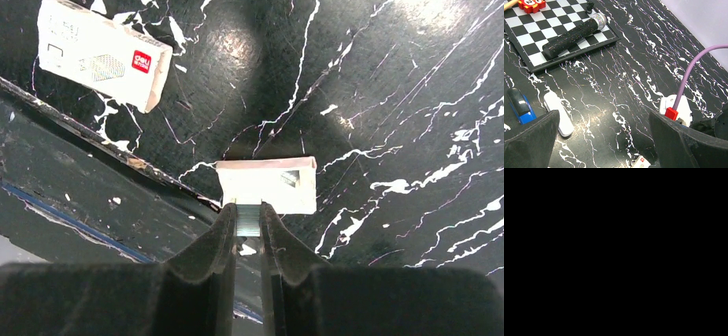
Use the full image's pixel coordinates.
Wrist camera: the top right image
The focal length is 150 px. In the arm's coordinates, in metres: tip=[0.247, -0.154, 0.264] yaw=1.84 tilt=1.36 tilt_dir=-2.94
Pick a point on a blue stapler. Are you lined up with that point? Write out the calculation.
Blue stapler: at (520, 106)
Going straight down, the gripper lands at: (574, 149)
Offset right in the image ~ -0.125 m
Offset up in the image ~ 0.071 m
Image right, in the arm's axes = (cos(yaw), sin(yaw)) = (cos(1.84), sin(1.84)) = (-0.266, 0.964)
Image up, in the arm's axes = (-sin(yaw), cos(yaw)) = (-0.964, -0.266)
Move = offset right * image right + offset up * image up = -0.125 * (-0.266, 0.964) + 0.071 * (-0.964, -0.266) = (-0.035, -0.139) m
New position = tip + move = (0.247, -0.154) + (-0.035, -0.139) = (0.212, -0.293) m
Distance to move = sqrt((-0.035)**2 + (-0.139)**2) = 0.143 m
Lined up (within 0.02 m)? 0.143 >= 0.02, so no
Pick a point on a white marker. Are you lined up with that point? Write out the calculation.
White marker: at (565, 124)
Going straight down, the gripper lands at: (574, 149)
Offset right in the image ~ -0.029 m
Offset up in the image ~ 0.045 m
Image right, in the arm's axes = (cos(yaw), sin(yaw)) = (cos(1.84), sin(1.84)) = (-0.266, 0.964)
Image up, in the arm's axes = (-sin(yaw), cos(yaw)) = (-0.964, -0.266)
Move = offset right * image right + offset up * image up = -0.029 * (-0.266, 0.964) + 0.045 * (-0.964, -0.266) = (-0.036, -0.040) m
New position = tip + move = (0.247, -0.154) + (-0.036, -0.040) = (0.211, -0.194) m
Distance to move = sqrt((-0.036)**2 + (-0.040)**2) = 0.054 m
Lined up (within 0.02 m)? 0.054 >= 0.02, so no
